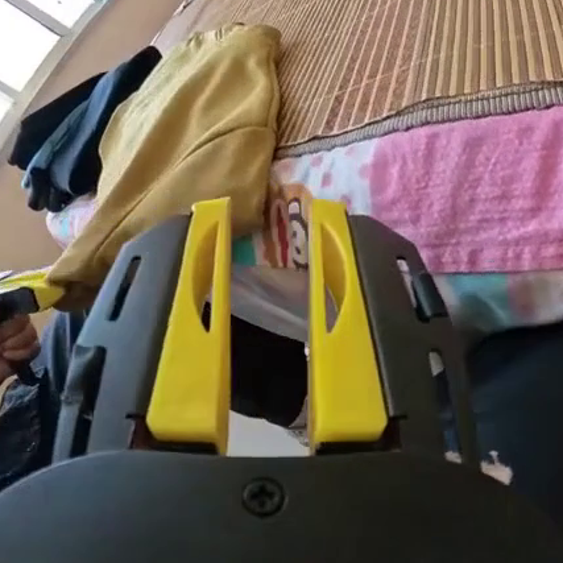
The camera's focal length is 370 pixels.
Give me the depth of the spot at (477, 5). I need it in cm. 18.7cm
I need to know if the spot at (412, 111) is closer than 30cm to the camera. yes
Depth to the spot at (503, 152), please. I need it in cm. 16.1cm
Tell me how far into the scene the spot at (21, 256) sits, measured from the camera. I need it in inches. 60.7in
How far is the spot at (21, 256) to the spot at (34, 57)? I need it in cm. 110.2cm
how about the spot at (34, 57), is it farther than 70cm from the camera yes
